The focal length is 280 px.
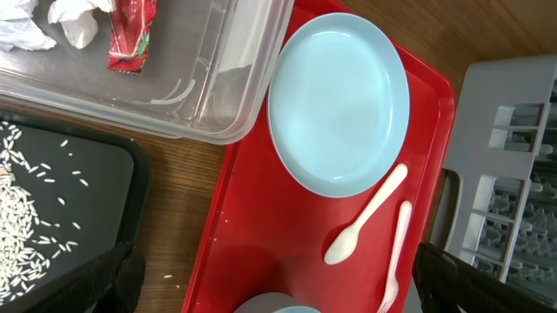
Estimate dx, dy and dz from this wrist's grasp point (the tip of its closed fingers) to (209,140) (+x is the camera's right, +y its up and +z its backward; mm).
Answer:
(-35, 43, -50)

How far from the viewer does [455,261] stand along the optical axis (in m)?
0.076

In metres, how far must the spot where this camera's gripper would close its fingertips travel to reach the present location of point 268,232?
0.195

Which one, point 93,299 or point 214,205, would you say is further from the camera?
point 214,205

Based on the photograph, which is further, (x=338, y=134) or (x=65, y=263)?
(x=338, y=134)

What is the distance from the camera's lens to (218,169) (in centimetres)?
25.7

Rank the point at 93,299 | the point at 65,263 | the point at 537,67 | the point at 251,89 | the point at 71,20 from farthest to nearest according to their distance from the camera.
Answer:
the point at 537,67 > the point at 65,263 > the point at 71,20 > the point at 251,89 > the point at 93,299

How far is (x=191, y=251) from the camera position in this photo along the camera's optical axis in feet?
0.832

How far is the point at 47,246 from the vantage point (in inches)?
7.91

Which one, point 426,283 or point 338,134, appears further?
point 338,134

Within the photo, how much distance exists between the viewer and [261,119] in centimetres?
26.8

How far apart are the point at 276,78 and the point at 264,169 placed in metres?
0.088

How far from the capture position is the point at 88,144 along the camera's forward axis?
20.6 centimetres

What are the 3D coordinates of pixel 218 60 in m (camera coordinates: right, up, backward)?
(-0.052, 0.082, -0.239)

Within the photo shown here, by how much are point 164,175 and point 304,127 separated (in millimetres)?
139

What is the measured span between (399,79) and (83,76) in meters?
0.309

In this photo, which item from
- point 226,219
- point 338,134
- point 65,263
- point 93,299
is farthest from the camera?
point 338,134

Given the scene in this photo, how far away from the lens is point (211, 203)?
0.836 feet

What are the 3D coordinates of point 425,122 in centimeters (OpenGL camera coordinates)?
(19.6, 4.8, -37.7)

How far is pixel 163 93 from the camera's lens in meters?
0.224

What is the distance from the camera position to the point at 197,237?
0.838ft

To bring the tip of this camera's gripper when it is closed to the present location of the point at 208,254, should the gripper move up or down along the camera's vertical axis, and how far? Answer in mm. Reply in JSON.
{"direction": "down", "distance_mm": 55}

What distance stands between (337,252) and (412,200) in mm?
141

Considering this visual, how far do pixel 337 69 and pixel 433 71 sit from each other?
0.476 ft

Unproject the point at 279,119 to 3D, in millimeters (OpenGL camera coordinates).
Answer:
(1, 37, -274)

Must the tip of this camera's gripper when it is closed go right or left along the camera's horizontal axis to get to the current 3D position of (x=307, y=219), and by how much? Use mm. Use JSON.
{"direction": "right", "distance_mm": 32}

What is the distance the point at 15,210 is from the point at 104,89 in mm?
102
